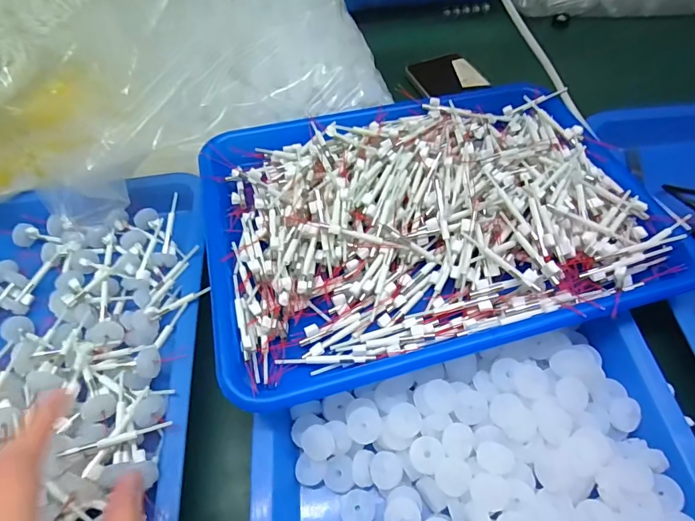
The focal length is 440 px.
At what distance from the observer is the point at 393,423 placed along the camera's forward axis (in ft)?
0.890

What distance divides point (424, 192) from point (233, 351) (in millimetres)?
175

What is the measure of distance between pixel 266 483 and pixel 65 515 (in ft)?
0.373

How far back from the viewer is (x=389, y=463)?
273 millimetres

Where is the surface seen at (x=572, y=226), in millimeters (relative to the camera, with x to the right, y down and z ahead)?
(165, -25, 319)

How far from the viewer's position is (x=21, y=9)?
0.433 metres

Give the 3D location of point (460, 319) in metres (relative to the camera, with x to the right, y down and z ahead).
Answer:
(0.075, 0.039, 0.292)

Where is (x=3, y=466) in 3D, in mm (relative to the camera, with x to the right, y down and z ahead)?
(-128, 77, 171)

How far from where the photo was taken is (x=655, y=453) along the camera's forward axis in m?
0.260

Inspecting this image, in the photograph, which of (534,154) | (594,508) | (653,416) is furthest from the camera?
(534,154)

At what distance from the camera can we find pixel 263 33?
1.395ft

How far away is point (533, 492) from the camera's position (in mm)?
250

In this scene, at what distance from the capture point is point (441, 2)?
605mm

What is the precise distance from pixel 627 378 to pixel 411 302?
0.493 feet

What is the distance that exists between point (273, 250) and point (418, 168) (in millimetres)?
129

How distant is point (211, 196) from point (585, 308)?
280mm

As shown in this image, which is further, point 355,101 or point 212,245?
point 355,101

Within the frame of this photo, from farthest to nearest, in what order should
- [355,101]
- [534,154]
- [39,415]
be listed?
[355,101] → [534,154] → [39,415]

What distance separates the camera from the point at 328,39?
412 mm

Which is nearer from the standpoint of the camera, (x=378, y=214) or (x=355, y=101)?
(x=378, y=214)

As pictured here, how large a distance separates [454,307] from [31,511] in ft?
0.781

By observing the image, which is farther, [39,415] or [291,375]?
[291,375]

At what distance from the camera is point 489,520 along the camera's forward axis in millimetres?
238
